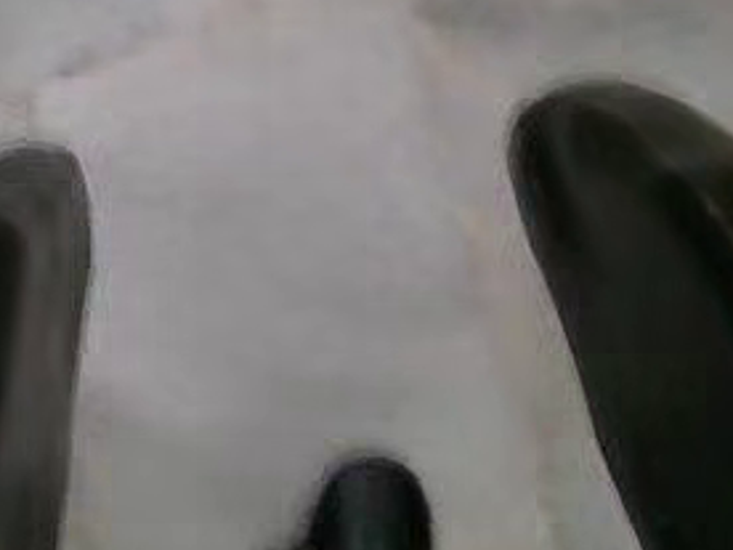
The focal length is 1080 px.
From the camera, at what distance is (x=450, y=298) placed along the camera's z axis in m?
0.66

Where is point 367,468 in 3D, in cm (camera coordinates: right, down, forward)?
(-0.1, 7.6, 44.4)

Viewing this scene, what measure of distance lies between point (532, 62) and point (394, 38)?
83mm

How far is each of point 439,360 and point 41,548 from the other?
591 mm

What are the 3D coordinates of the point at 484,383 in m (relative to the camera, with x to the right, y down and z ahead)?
(0.066, 0.062, 0.659)

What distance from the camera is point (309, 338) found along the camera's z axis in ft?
2.16

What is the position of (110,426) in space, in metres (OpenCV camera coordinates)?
(-0.160, 0.094, 0.666)

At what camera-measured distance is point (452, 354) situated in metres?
0.66

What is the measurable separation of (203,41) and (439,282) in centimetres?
20.6

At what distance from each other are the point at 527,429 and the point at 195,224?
22.9 cm

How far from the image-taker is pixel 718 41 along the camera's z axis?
2.146ft

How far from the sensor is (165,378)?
0.66m

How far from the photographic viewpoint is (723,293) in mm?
71

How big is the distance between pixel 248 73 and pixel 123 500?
0.902 feet

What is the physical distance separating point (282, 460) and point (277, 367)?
0.06 m

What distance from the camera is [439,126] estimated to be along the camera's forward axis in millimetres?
653

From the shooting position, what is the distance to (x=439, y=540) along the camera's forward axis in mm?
663

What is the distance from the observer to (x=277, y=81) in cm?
65.3
